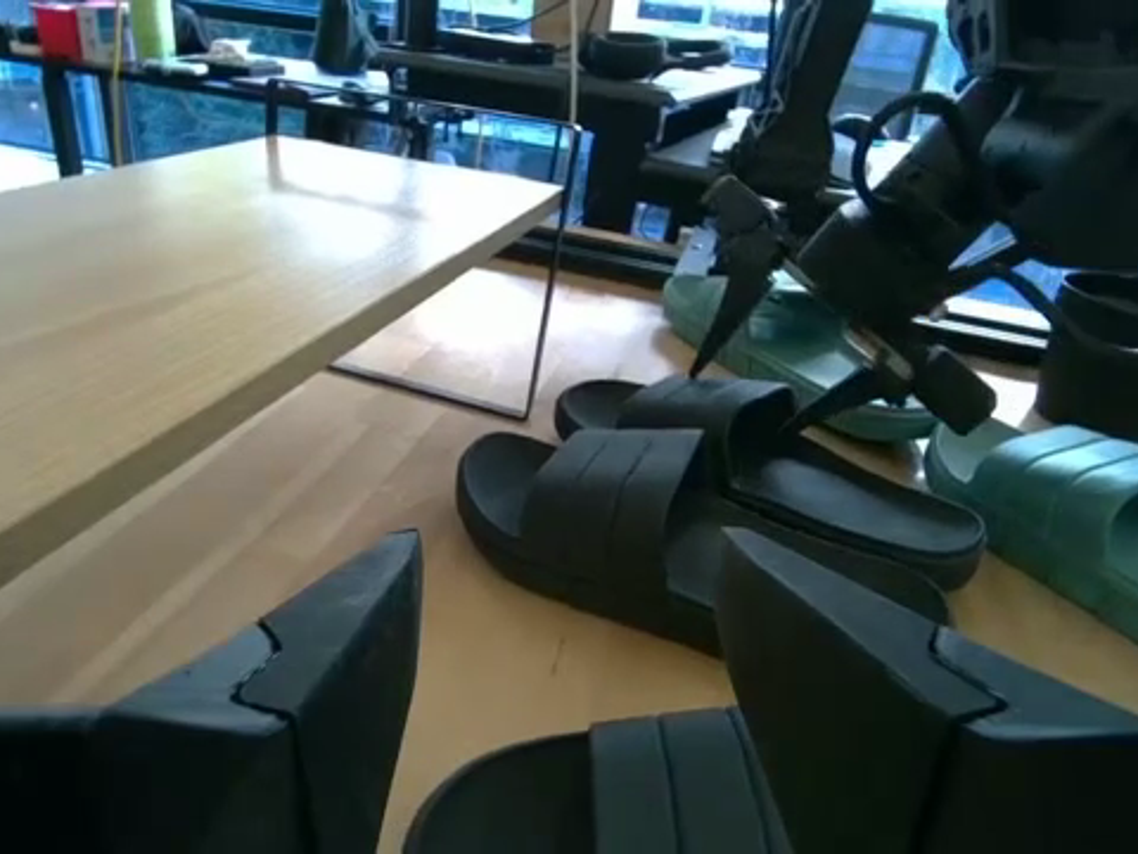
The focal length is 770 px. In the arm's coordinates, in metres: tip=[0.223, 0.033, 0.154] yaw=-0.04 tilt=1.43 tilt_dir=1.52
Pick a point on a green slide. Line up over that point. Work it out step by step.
Green slide: at (1096, 506)
Spot straight below the gripper: (544, 694)
Error right in the image ≈ 0.306 m
Error up in the image ≈ 0.236 m
Image right, in the arm's axes = (cos(yaw), sin(yaw)) = (cos(-0.04), sin(-0.04)) = (0.999, -0.040)
Image up, in the arm's axes = (-sin(yaw), cos(yaw)) = (0.040, 0.999)
Move = error right * image right + error up * image up = 0.306 * (0.999, -0.040) + 0.236 * (0.040, 0.999) = (0.315, 0.224) m
New position = tip + move = (0.223, 0.033) + (0.315, 0.224) = (0.538, 0.257) m
Length of the move = sqrt(0.315^2 + 0.224^2) = 0.387 m
Lined up before the move (within 0.02 m)? 0.387 >= 0.02, so no
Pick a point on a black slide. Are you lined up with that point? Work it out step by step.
Black slide: at (807, 487)
Spot straight below the gripper: (544, 694)
Error right in the image ≈ 0.175 m
Error up in the image ≈ 0.272 m
Image right, in the arm's axes = (cos(yaw), sin(yaw)) = (cos(-0.04), sin(-0.04)) = (0.999, -0.040)
Image up, in the arm's axes = (-sin(yaw), cos(yaw)) = (0.040, 0.999)
Move = error right * image right + error up * image up = 0.175 * (0.999, -0.040) + 0.272 * (0.040, 0.999) = (0.186, 0.265) m
New position = tip + move = (0.223, 0.033) + (0.186, 0.265) = (0.409, 0.298) m
Length of the move = sqrt(0.186^2 + 0.265^2) = 0.324 m
Lined up (within 0.02 m)? 0.324 >= 0.02, so no
